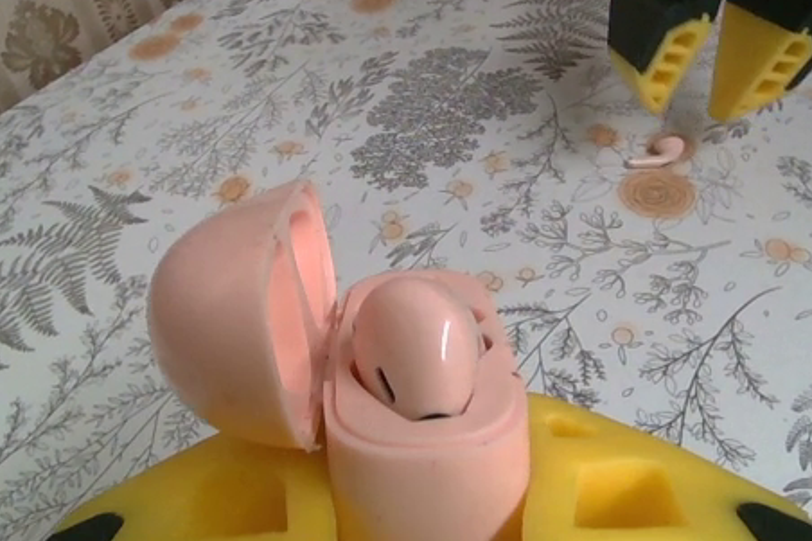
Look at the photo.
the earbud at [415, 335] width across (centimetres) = 1.2
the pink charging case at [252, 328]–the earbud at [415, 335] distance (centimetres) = 1.5
